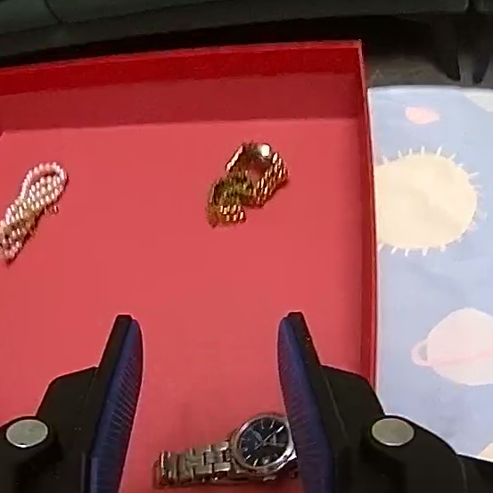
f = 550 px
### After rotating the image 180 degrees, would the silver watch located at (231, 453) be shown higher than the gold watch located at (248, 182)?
Yes.

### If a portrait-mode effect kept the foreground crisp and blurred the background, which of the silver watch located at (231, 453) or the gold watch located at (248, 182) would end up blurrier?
The gold watch.

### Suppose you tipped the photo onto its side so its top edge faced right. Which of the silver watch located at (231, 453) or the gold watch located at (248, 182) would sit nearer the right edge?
The gold watch.

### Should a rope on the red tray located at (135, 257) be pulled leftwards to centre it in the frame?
No.

